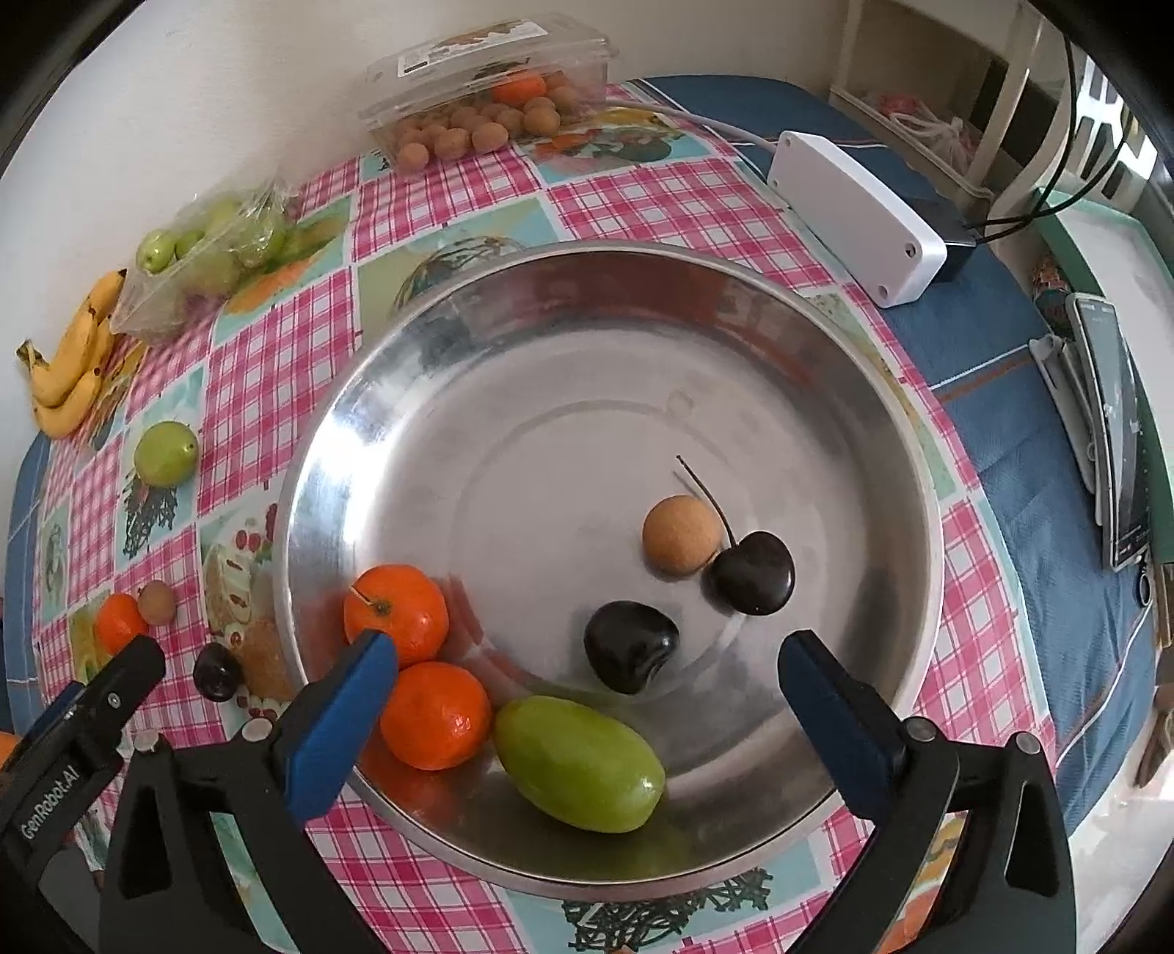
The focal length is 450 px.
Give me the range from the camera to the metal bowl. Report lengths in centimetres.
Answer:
About 17.6 centimeters
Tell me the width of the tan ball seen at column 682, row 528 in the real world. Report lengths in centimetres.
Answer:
About 2.5 centimeters
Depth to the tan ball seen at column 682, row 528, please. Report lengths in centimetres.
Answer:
About 13.9 centimeters
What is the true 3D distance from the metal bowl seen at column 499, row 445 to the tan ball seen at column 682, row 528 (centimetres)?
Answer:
About 8.1 centimeters
